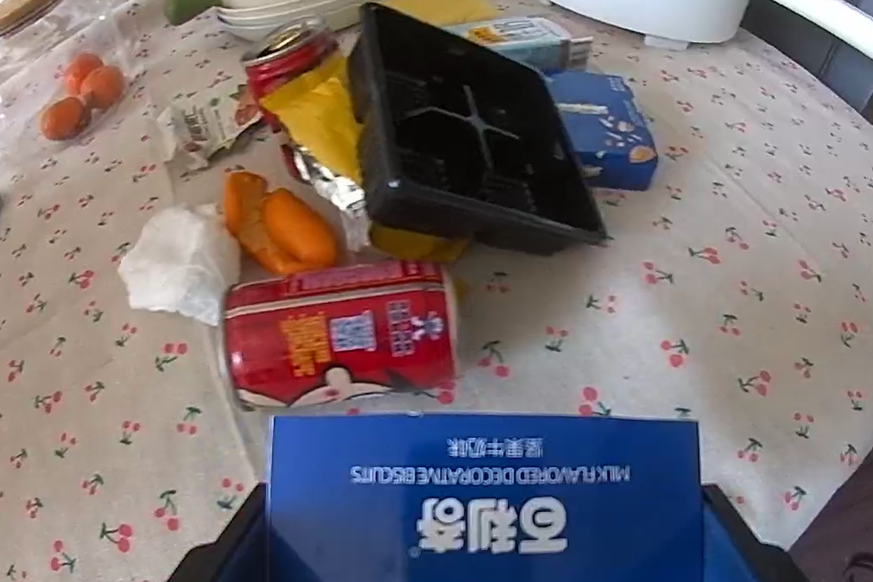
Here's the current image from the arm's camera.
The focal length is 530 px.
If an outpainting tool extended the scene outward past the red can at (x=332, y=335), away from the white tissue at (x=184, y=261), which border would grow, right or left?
Right
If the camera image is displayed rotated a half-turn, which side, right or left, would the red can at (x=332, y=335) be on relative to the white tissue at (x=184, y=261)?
Left
